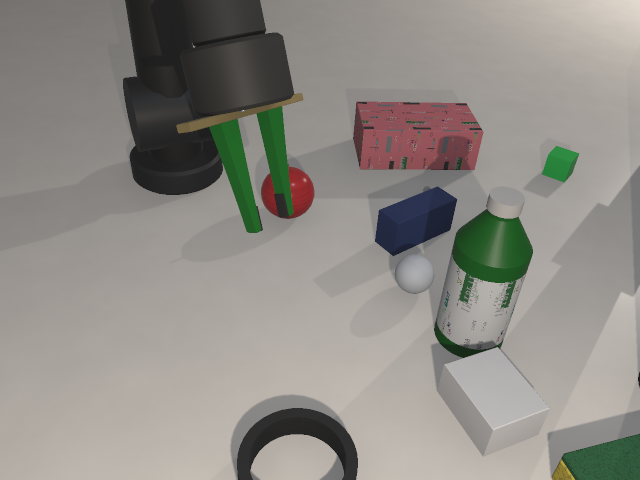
farther object (the block at (x=415, y=220) | the bottle at (x=484, y=276)) = block
camera depth of point (x=586, y=71) (metres) = 1.21
real distance point (x=368, y=350) to the bottle at (x=484, y=276) (metres) = 0.14
deeper object, point (x=159, y=106) vs the box at (x=492, y=400) = point (x=159, y=106)
sensor-to-point (x=368, y=350) distance (metres) = 0.58
point (x=326, y=371) depth estimate (metres) = 0.56
estimated depth of point (x=302, y=164) (metres) = 0.86
straight-line distance the box at (x=492, y=400) to the block at (x=415, y=220) (metres) = 0.25
